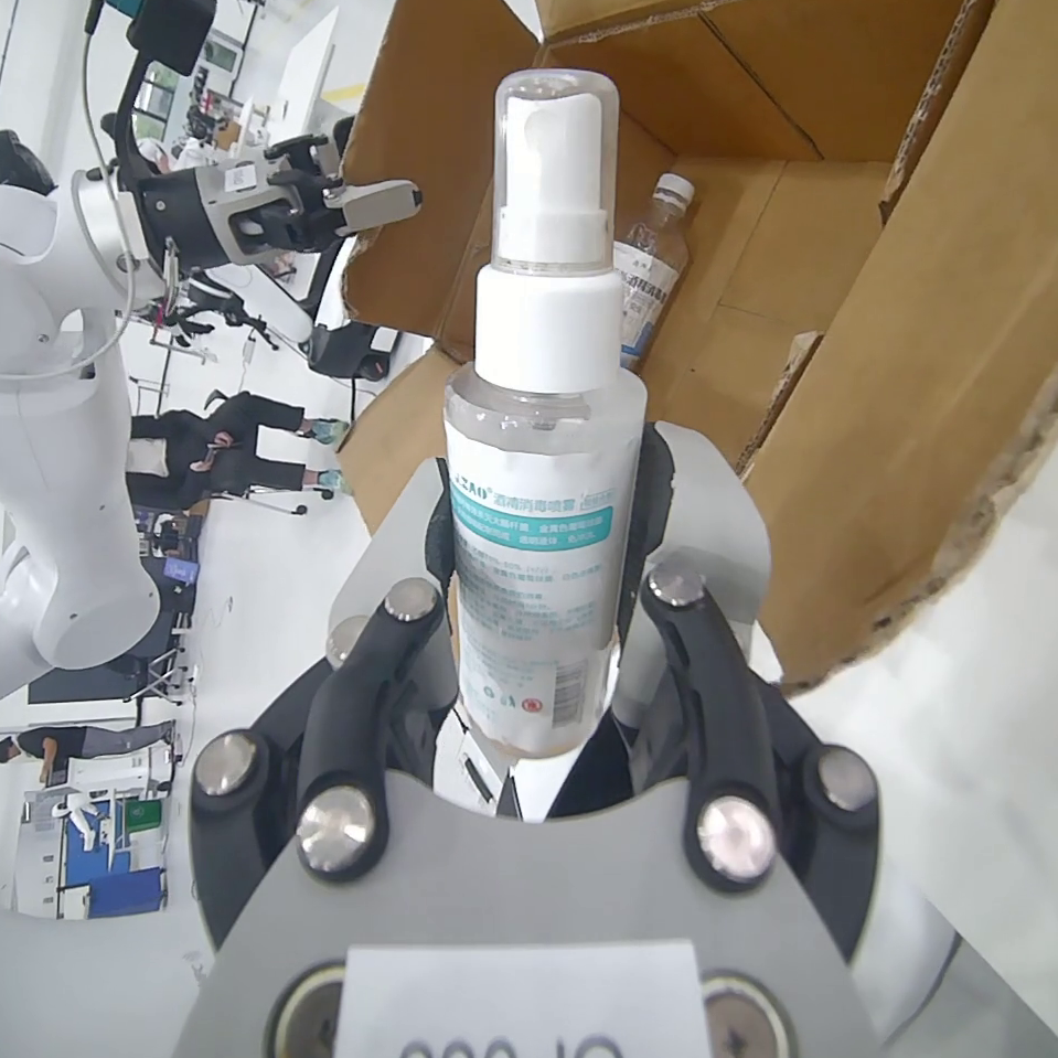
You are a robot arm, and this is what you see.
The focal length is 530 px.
The width of the spray bottle is 3.8 centimeters.
The estimated length of the spray bottle is 13.9 centimeters.
The camera is separated from the spray bottle by 9.3 centimeters.
The estimated depth of the box from the camera is 29.1 centimeters.
